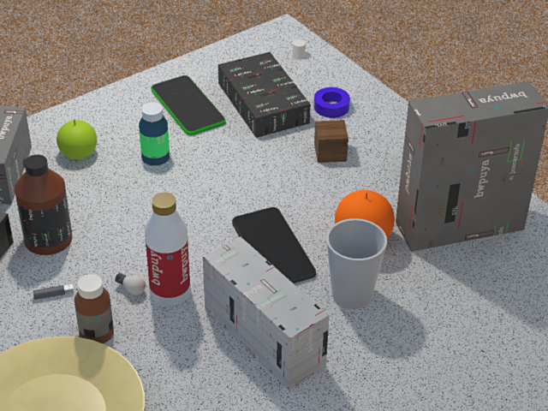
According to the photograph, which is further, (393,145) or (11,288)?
(393,145)

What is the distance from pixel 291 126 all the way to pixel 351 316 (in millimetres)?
404

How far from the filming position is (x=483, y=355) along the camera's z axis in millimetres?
1472

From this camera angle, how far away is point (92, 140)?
68.06 inches

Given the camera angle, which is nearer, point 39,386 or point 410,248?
point 39,386

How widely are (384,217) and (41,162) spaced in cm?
46.4

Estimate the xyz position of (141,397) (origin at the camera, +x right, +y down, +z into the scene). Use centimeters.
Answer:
(-15.8, 23.0, 138.9)

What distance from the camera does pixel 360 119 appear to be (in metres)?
1.83

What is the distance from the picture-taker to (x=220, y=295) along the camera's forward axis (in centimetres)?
147.0

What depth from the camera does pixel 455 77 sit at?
305.0 cm

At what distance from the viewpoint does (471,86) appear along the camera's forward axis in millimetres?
3020

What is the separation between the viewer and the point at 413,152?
1.53 metres

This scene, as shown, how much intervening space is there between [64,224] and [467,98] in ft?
1.86

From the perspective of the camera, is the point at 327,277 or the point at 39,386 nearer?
the point at 39,386

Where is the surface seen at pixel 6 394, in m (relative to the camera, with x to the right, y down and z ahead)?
(-0.325, 0.229, 1.411)

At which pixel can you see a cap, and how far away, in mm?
(299,49), 1942 mm

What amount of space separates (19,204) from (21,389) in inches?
10.42

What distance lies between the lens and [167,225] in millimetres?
1448
